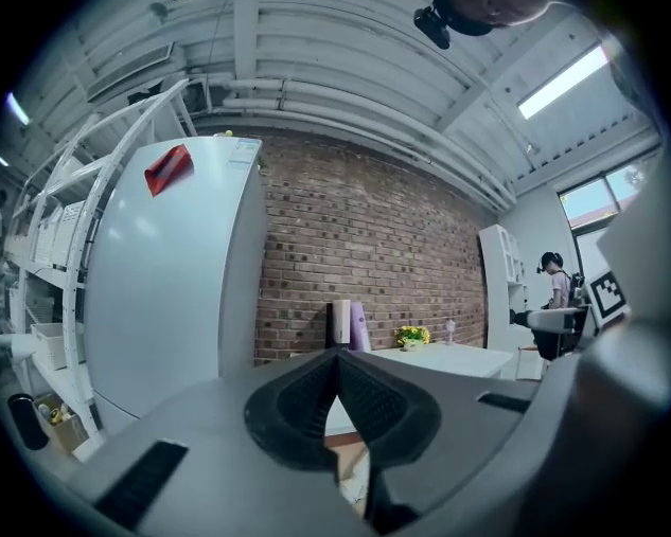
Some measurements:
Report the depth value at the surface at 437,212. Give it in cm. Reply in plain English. Close to 158.2 cm.
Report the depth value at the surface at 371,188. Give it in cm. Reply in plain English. Close to 136.3 cm.
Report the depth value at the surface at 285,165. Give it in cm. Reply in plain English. Close to 117.4 cm.
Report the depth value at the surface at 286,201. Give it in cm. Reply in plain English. Close to 110.6 cm.
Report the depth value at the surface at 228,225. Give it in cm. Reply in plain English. Close to 35.1 cm.
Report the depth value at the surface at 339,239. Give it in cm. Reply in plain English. Close to 115.3 cm.
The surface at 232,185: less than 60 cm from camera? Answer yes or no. yes
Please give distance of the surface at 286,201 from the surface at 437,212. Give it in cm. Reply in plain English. They're about 159.4 cm apart.
